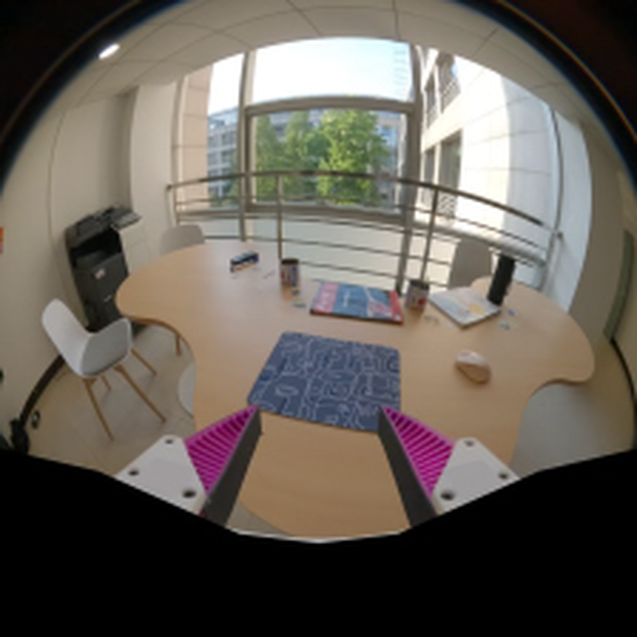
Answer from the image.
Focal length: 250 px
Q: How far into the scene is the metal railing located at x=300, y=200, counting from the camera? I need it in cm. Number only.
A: 202.7
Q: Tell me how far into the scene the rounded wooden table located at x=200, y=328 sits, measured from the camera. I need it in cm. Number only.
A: 66.4
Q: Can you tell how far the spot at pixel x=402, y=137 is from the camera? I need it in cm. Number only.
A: 152.8
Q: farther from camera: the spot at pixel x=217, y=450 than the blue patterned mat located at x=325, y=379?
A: No.
